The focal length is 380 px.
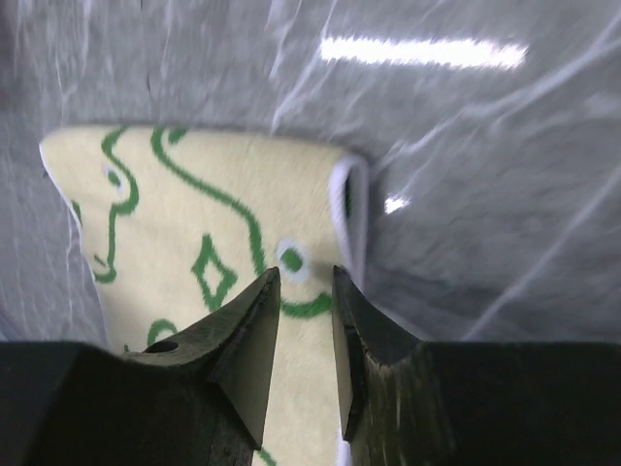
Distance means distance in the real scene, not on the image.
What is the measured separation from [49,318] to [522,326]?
0.516 m

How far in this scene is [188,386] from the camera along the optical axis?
0.051m

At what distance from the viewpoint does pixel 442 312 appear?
5.25 inches

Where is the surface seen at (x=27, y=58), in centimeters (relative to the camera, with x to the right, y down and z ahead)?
(-21.7, -12.9, 28.2)

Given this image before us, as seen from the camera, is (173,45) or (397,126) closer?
(397,126)

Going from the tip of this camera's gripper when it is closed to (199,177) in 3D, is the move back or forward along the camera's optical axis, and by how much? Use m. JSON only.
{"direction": "forward", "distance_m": 0.030}

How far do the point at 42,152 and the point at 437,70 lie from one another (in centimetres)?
26.6

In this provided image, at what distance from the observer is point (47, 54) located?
0.261 m

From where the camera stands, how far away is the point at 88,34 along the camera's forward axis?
0.222 metres

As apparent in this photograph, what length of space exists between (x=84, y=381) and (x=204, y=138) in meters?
0.150

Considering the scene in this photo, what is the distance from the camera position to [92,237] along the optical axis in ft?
0.912

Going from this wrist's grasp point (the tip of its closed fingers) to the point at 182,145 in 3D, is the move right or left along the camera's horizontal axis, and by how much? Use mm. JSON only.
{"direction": "left", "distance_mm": 58}

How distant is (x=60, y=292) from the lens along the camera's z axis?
39.7 centimetres

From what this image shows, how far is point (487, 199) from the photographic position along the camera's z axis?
0.373 ft

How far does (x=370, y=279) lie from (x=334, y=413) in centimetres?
7.1

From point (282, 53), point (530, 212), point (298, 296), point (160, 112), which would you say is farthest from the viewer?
point (160, 112)

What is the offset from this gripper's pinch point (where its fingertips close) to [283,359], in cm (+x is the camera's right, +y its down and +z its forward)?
(-1.1, 4.3, 3.4)

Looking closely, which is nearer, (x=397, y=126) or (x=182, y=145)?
(x=397, y=126)

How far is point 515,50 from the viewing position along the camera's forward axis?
0.325 feet

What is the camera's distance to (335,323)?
0.132m

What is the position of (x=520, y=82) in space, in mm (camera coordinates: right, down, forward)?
(54, -40, 100)

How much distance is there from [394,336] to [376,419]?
2.7 cm

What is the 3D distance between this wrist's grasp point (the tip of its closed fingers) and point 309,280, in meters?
0.010

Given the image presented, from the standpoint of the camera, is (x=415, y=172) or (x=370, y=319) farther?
(x=415, y=172)

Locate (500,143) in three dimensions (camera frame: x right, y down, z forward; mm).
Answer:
(52, -25, 107)

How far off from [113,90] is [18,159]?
0.213 meters

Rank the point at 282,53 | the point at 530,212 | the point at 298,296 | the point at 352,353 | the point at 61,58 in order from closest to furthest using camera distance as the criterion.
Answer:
1. the point at 352,353
2. the point at 530,212
3. the point at 282,53
4. the point at 298,296
5. the point at 61,58
